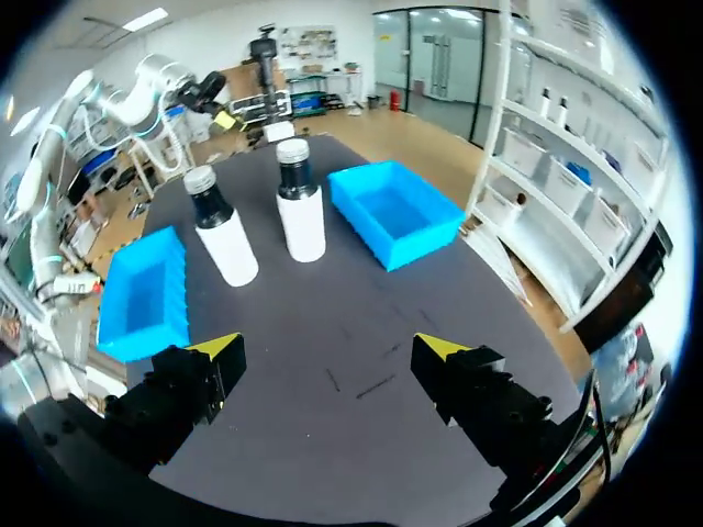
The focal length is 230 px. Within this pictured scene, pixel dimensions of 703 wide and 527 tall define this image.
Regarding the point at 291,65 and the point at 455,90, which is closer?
the point at 455,90

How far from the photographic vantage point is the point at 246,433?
0.212 metres

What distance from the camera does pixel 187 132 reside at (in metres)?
2.852

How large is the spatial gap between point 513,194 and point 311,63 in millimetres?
4129

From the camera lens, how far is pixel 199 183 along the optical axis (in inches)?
8.88

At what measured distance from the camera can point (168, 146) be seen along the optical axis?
2.217 metres

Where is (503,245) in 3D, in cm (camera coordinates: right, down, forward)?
(113.7, -8.0, 131.2)

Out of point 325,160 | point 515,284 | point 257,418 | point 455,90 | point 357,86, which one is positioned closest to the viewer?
point 257,418

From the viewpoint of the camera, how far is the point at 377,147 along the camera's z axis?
2.469 meters

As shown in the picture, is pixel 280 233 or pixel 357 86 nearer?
pixel 280 233

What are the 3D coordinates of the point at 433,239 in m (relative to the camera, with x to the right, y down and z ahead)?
(0.158, -0.029, 0.367)

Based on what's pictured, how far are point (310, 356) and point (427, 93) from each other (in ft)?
14.360

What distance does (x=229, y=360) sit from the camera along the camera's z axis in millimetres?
79

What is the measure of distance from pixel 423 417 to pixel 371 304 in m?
0.182

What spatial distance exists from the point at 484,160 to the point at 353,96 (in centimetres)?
387.4

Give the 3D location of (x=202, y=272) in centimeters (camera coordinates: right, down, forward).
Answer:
(-24.9, 2.9, 37.4)

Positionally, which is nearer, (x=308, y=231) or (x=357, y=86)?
(x=308, y=231)

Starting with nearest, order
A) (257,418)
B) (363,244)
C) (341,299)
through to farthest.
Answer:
(257,418)
(341,299)
(363,244)

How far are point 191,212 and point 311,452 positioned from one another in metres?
0.571

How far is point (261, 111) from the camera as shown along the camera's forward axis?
2811 millimetres

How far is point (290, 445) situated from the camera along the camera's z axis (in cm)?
20.8

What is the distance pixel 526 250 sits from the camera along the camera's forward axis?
114.5 cm

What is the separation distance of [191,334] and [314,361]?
19.8 cm
